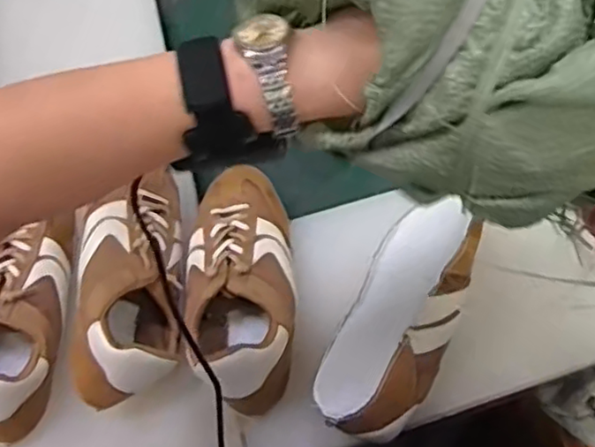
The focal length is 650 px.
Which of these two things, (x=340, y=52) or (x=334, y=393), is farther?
(x=334, y=393)

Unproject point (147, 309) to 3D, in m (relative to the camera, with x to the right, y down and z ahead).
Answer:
(-0.150, 0.086, 0.688)

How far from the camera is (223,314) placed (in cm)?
67.0

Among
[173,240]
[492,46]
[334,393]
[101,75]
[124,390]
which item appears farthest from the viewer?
[173,240]

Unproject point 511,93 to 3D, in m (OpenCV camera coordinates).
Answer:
(0.096, -0.058, 0.279)

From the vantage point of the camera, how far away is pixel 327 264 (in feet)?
2.222

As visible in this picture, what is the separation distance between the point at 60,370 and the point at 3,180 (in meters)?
0.373

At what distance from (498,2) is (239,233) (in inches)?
16.99

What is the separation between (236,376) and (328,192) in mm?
287

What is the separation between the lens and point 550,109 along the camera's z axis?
274 mm

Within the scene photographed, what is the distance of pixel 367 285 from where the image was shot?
0.634 metres

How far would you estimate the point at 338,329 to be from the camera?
1.989ft

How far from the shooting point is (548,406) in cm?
69.6

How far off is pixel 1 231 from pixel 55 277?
1.191ft

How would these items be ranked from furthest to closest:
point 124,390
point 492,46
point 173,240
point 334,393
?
point 173,240, point 124,390, point 334,393, point 492,46

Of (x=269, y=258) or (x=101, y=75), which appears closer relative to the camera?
(x=101, y=75)

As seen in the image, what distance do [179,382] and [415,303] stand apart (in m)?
0.232

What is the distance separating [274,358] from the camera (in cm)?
58.9

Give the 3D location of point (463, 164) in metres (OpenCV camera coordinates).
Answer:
(0.084, -0.029, 0.319)

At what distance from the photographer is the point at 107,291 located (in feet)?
1.995

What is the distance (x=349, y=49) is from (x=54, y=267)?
458 mm

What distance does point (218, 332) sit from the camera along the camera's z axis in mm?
667

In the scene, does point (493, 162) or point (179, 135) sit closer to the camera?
point (493, 162)
